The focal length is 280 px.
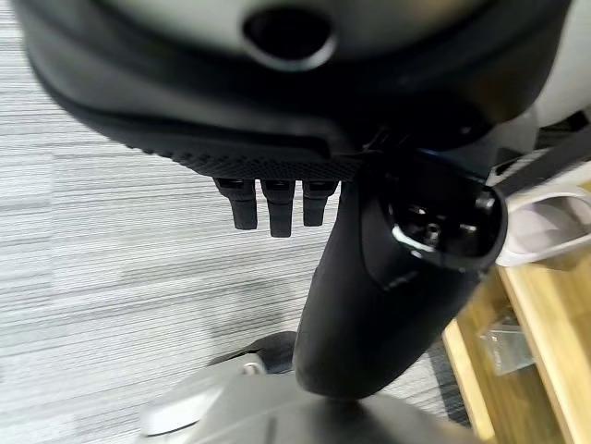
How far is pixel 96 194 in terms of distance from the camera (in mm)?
558

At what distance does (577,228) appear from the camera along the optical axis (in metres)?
0.36

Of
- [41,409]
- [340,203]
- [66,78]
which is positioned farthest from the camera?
[41,409]

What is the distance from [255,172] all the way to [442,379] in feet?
2.27

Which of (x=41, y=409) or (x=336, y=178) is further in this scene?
(x=41, y=409)

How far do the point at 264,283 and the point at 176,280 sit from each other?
0.560ft

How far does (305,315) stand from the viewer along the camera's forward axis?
8.7 centimetres

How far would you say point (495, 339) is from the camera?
51.3 cm

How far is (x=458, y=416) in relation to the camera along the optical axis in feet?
1.94

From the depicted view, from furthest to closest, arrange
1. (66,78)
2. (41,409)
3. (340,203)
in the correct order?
(41,409) > (340,203) > (66,78)

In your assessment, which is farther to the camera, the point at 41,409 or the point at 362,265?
the point at 41,409

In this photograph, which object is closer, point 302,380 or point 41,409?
point 302,380

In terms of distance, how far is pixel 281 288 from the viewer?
0.59 metres

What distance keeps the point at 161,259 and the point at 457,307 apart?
0.59m

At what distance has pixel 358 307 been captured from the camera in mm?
67

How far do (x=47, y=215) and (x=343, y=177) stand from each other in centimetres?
68.5

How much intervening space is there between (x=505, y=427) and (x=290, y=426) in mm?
602

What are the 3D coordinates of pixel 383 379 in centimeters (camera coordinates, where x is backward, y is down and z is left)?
(-7.7, 4.0, -2.1)

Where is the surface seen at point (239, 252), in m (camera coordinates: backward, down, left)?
(-0.587, 0.042, 0.145)

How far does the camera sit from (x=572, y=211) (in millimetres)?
361

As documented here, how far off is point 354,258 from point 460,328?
0.62 meters

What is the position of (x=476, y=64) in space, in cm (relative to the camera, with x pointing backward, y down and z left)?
(-4.7, -2.8, -2.8)

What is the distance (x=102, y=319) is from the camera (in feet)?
1.69
